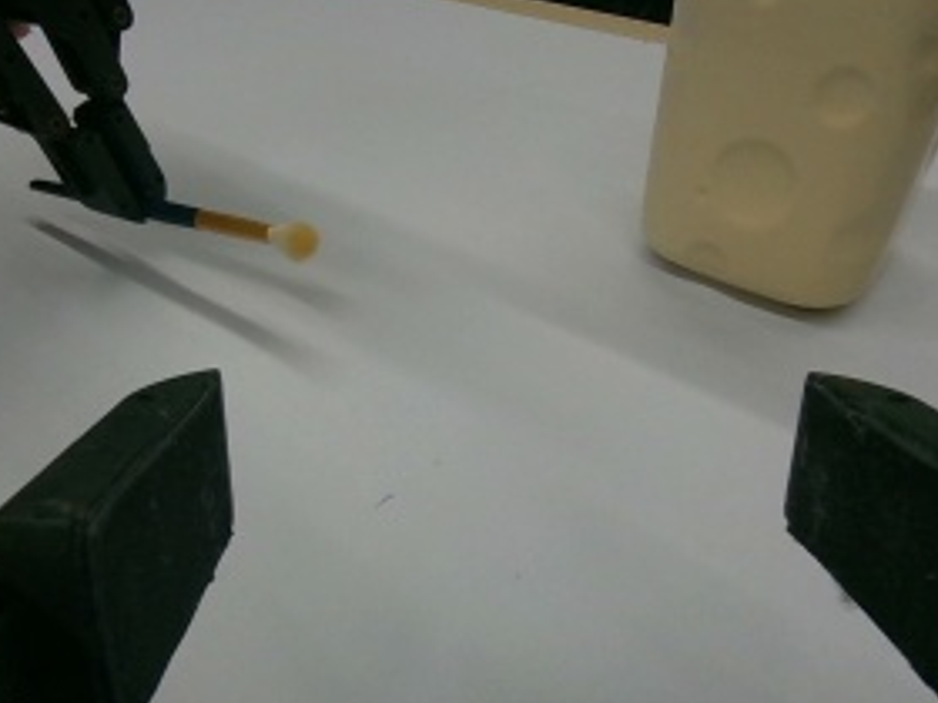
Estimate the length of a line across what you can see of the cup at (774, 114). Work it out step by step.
Physical size ≈ 7.9 cm
Edge pixels: (663, 97), (937, 140)
Size in the image = √((937 − 663)² + (140 − 97)²) = 277 px
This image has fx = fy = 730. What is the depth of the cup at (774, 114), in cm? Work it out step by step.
Distance = focal length × physical size / size in the image = 730 × 7.9 / 277 = 20.8 cm
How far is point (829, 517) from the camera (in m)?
0.092
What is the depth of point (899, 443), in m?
0.079
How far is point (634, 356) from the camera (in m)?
0.239
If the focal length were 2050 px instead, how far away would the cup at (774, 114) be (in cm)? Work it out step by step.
Distance = focal length × physical size / size in the image = 2050 × 7.9 / 277 = 58.5 cm
